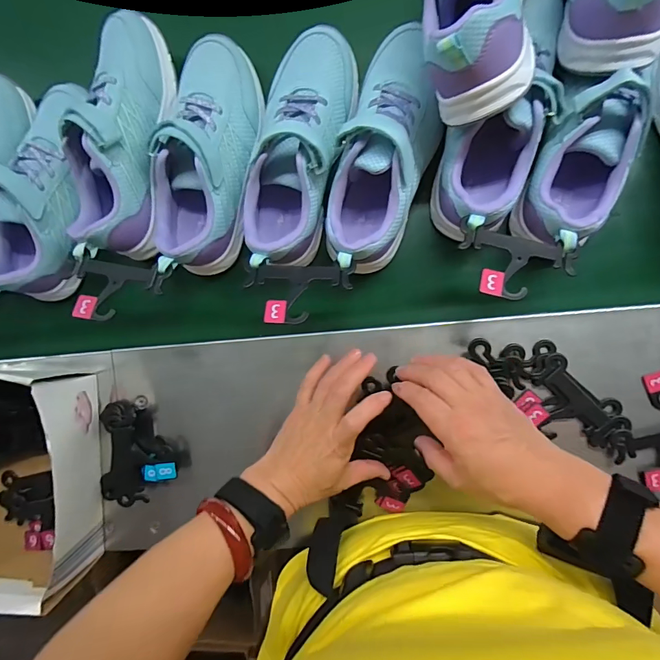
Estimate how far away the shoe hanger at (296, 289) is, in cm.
36.4
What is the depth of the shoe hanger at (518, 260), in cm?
34.2
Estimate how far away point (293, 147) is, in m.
0.357
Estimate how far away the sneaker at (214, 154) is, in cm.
40.6
